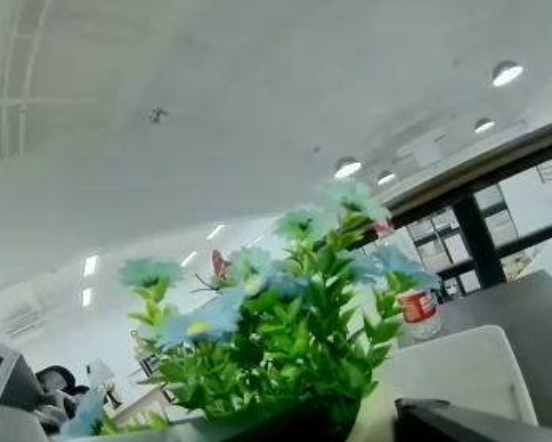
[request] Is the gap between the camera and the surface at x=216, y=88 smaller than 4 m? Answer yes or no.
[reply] yes
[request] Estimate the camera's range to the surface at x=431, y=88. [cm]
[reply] ~396.8 cm
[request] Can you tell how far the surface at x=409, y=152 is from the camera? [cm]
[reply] ~528.1 cm
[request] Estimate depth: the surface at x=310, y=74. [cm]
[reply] ~338.2 cm
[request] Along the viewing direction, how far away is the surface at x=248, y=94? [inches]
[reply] ~133.9 in
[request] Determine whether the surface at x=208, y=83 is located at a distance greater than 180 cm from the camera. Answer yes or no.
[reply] yes
